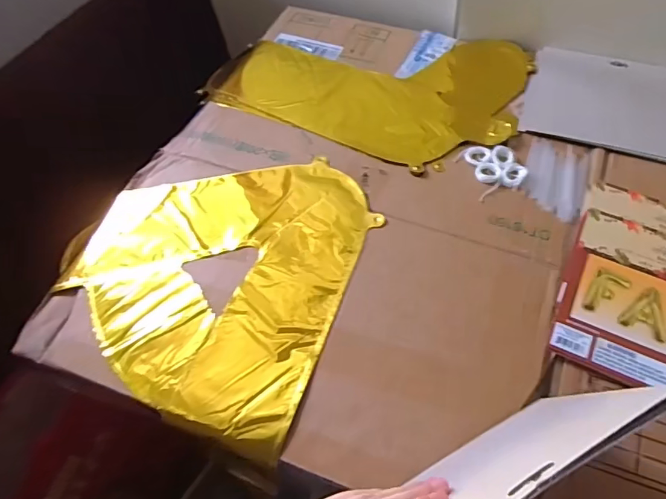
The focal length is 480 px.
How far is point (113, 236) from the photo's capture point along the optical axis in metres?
0.564

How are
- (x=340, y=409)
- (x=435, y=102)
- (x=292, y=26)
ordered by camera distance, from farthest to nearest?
(x=292, y=26)
(x=435, y=102)
(x=340, y=409)

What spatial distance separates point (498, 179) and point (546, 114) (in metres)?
0.194

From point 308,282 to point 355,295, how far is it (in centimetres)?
4.9

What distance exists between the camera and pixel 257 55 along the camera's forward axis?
0.712 m

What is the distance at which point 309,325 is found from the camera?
46.0 cm

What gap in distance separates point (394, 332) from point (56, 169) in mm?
698

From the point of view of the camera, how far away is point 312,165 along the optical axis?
566 millimetres

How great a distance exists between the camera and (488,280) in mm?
463

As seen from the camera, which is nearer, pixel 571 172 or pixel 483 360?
pixel 483 360

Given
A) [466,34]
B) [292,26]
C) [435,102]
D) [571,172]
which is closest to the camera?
[571,172]

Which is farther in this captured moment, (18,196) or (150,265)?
(18,196)

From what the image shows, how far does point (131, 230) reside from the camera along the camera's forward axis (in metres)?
0.554

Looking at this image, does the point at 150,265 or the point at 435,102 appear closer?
the point at 150,265

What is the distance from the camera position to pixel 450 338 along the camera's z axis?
43.6 centimetres

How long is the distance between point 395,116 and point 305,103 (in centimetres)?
12.1

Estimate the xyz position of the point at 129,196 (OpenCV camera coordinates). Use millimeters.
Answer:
(-226, -60, 577)

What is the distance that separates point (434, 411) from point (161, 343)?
25.7 cm

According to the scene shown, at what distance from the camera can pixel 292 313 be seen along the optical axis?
0.468 meters

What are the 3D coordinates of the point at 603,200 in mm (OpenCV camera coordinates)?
(288, -52, 484)

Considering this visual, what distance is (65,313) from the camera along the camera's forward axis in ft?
1.742

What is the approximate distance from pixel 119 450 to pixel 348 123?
2.613 ft

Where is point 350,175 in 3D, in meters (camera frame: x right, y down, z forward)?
(0.021, -0.084, 0.549)
